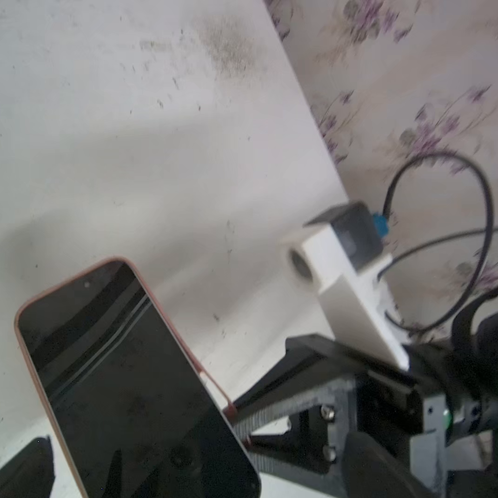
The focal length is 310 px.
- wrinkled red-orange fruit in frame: No.
